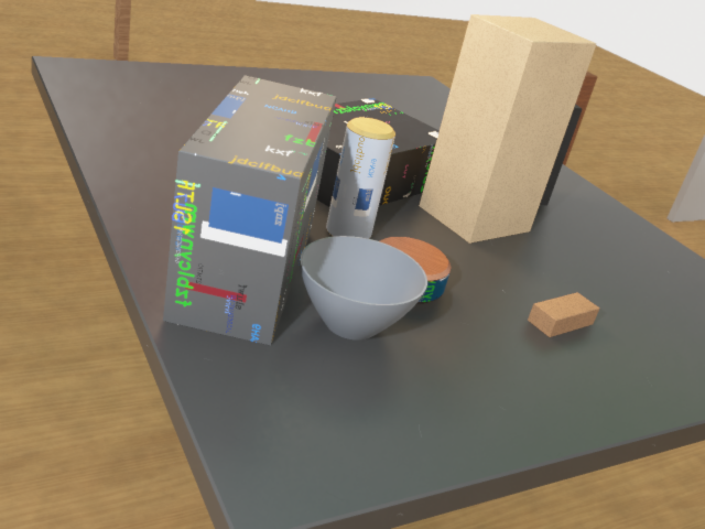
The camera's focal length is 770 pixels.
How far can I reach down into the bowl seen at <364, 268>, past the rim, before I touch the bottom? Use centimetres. 6
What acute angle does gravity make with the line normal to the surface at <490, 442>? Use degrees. 0
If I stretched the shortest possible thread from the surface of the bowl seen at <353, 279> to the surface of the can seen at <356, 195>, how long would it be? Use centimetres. 10
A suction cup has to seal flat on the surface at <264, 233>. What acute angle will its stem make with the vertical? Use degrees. 90
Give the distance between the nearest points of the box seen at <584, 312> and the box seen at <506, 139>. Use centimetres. 15
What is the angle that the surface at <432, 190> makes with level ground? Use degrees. 90
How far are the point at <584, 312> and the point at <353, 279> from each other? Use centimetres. 25
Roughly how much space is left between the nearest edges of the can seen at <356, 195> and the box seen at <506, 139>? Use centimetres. 11
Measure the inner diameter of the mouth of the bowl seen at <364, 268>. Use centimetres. 11
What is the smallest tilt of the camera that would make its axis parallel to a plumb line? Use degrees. 61
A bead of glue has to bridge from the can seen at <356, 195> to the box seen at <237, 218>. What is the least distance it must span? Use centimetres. 2
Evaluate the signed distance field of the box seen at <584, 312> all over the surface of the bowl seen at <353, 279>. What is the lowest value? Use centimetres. 14
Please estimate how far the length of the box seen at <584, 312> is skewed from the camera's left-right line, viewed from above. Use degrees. 34
